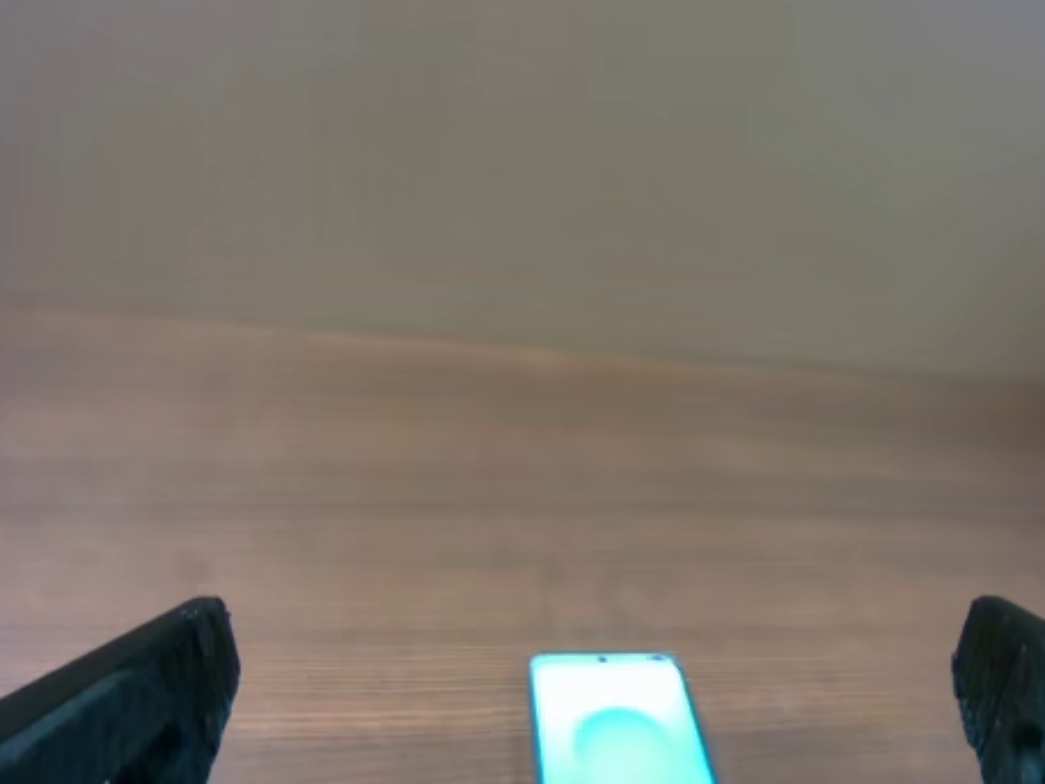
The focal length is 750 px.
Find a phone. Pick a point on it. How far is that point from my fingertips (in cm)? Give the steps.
Where the fingertips would meet: pixel (595, 636), depth: about 9.5 cm
Phone: pixel (617, 734), depth: about 29.6 cm
Forward = object depth - fingertip depth = 29.6 - 9.5 = 20.1 cm
Right of the fingertips: about 0.7 cm
Down from the fingertips: about 11.1 cm
Straight-line distance = sqrt(forward^2 + right^2 + down^2) = sqrt(20.1^2 + 0.7^2 + 11.1^2) = 23.0 cm
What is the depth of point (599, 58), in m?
0.547
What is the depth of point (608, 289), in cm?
63.4
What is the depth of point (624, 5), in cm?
53.4
